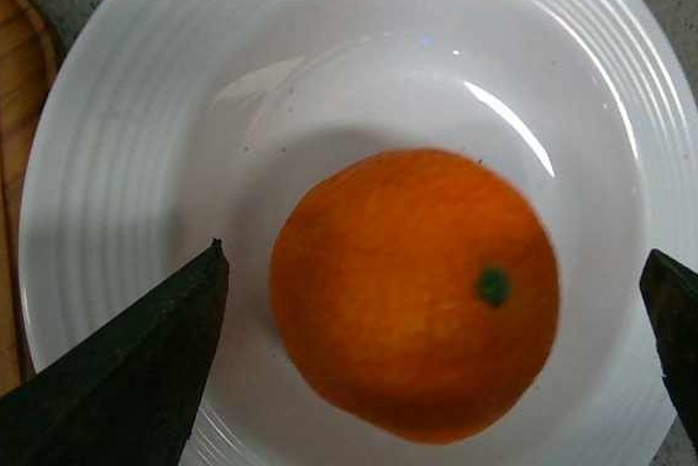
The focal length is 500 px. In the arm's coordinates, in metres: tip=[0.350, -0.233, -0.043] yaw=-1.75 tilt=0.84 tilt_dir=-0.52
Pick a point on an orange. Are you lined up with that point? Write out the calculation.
Orange: at (415, 287)
Spot straight below the gripper: (433, 266)
Error right in the image ≈ -0.006 m
Error up in the image ≈ -0.004 m
Image right, in the arm's axes = (cos(yaw), sin(yaw)) = (cos(-1.75), sin(-1.75)) = (-0.178, -0.984)
Image up, in the arm's axes = (-sin(yaw), cos(yaw)) = (0.984, -0.178)
Move = error right * image right + error up * image up = -0.006 * (-0.178, -0.984) + (-0.004) * (0.984, -0.178) = (-0.003, 0.007) m
Goal = tip + move = (0.350, -0.233) + (-0.003, 0.007) = (0.347, -0.226) m
Distance to move = sqrt((-0.003)^2 + 0.007^2) = 0.008 m
Lined up (within 0.02 m)? 0.008 < 0.02, so yes
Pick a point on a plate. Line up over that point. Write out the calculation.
Plate: at (330, 20)
Spot straight below the gripper: (433, 266)
Error right in the image ≈ -0.016 m
Error up in the image ≈ 0.074 m
Image right, in the arm's axes = (cos(yaw), sin(yaw)) = (cos(-1.75), sin(-1.75)) = (-0.178, -0.984)
Image up, in the arm's axes = (-sin(yaw), cos(yaw)) = (0.984, -0.178)
Move = error right * image right + error up * image up = -0.016 * (-0.178, -0.984) + 0.074 * (0.984, -0.178) = (0.076, 0.003) m
Goal = tip + move = (0.350, -0.233) + (0.076, 0.003) = (0.426, -0.230) m
Distance to move = sqrt(0.076^2 + 0.003^2) = 0.076 m
Lined up before the move (within 0.02 m)? 0.076 >= 0.02, so no
